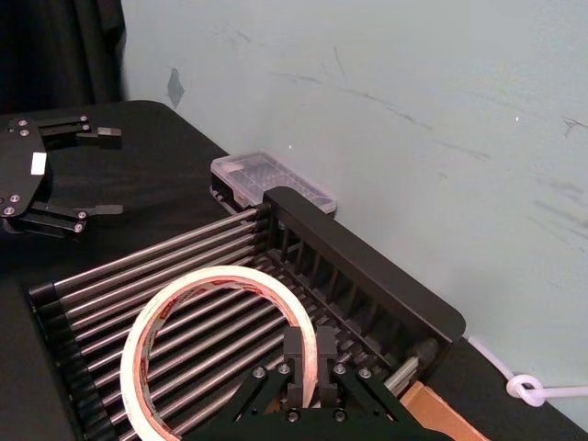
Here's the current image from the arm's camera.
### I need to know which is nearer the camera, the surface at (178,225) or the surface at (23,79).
Should be the surface at (178,225).

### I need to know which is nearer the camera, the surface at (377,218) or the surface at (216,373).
Should be the surface at (216,373).

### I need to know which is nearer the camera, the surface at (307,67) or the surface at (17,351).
Should be the surface at (17,351).

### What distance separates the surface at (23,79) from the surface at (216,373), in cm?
approx 82.8 centimetres

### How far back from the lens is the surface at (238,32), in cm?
Maybe 48.4 centimetres.

